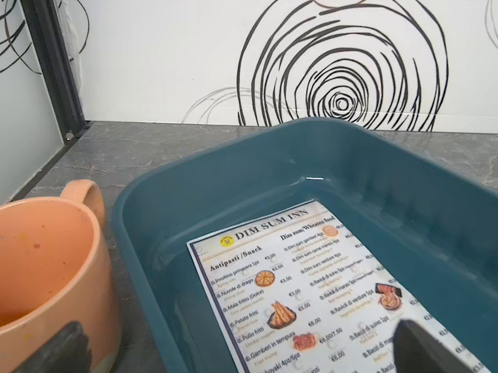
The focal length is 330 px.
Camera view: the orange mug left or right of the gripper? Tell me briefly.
Left.
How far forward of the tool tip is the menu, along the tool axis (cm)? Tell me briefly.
10.7 cm.
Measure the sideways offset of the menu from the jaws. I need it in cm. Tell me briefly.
Approximately 5.2 cm to the right.
